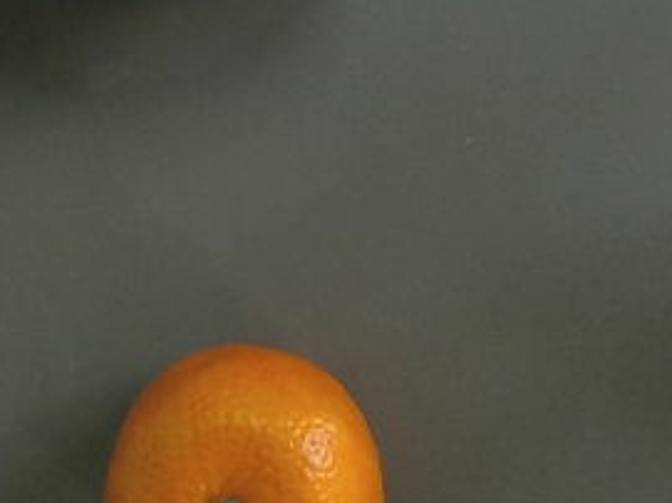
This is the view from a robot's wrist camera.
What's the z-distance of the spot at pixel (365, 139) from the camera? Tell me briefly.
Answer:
It's roughly 32.8 cm from the lens.
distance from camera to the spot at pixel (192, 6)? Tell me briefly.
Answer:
I'd say 33.1 cm.
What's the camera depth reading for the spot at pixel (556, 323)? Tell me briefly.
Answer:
32.4 cm or so.
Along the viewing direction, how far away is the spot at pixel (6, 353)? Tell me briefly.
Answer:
It's about 33.2 cm away.
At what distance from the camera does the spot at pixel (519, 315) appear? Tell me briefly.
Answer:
Looks like 32.5 cm.
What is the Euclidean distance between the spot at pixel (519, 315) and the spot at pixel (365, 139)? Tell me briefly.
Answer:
roughly 6.6 cm
